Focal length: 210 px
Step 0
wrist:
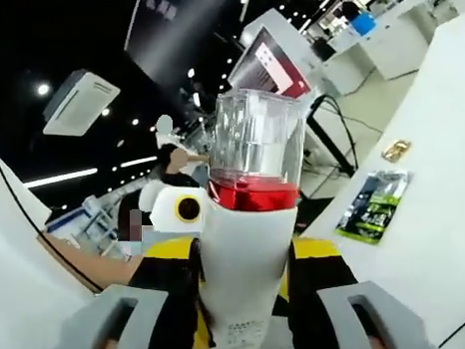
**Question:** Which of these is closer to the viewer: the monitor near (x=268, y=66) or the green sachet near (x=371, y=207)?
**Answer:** green sachet

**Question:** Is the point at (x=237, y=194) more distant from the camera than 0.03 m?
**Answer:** Yes

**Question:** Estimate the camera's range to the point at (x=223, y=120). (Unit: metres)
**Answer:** 0.078

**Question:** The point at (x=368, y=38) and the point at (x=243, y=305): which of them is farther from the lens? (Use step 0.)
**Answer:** point at (x=368, y=38)

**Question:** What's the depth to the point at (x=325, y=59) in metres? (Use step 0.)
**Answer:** 2.973

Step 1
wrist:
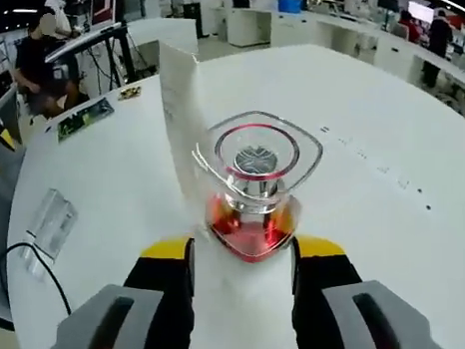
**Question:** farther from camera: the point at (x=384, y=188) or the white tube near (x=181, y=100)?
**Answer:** point at (x=384, y=188)

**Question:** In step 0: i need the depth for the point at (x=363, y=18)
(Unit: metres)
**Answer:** 1.840

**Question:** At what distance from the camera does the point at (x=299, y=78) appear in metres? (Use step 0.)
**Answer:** 0.485

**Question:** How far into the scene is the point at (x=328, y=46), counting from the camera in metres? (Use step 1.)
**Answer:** 2.185

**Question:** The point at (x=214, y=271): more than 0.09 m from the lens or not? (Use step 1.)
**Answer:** Yes

